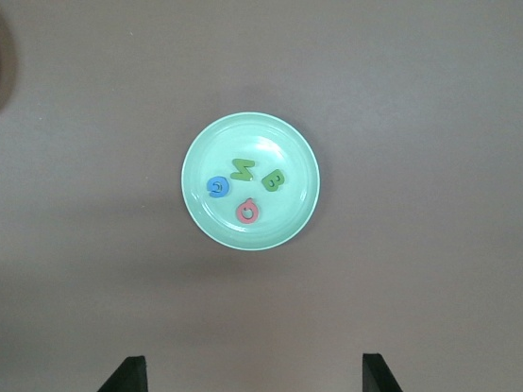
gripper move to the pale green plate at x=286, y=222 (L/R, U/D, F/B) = 0.026 metres to the right / 0.023 metres up / 0.393 metres forward.
